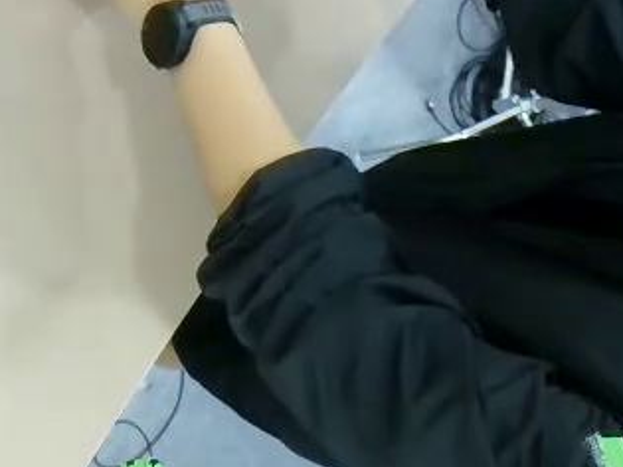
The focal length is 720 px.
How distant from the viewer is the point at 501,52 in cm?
210.0

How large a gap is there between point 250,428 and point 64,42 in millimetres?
1357

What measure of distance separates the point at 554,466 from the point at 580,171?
0.22 metres

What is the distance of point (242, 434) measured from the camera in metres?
1.71

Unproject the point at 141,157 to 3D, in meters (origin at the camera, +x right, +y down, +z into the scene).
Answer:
(-0.138, -0.063, 0.577)

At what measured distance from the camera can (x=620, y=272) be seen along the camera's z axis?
45.8 centimetres

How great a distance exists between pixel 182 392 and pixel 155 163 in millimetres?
1109

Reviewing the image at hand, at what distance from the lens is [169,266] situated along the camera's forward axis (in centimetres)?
60.1

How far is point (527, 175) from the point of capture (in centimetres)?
52.7

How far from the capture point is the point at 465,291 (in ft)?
1.67

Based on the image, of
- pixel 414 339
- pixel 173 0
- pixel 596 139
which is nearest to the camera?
pixel 414 339

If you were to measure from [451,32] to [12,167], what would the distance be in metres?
1.76

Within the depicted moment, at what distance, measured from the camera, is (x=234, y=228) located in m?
0.45

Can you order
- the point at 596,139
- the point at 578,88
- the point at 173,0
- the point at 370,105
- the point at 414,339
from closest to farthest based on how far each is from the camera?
the point at 414,339, the point at 173,0, the point at 596,139, the point at 578,88, the point at 370,105

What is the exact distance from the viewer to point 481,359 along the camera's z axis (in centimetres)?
41.8

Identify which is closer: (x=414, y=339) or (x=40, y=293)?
(x=414, y=339)

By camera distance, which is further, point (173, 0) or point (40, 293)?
point (40, 293)

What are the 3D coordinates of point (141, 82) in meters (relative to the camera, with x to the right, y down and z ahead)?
(-0.139, -0.124, 0.571)

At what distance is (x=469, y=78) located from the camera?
2.10 meters

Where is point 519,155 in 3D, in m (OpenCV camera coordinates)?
(0.159, -0.062, 0.541)

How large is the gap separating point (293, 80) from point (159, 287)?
8.99 inches

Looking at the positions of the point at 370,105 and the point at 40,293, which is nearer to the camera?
the point at 40,293

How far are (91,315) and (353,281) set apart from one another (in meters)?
0.24
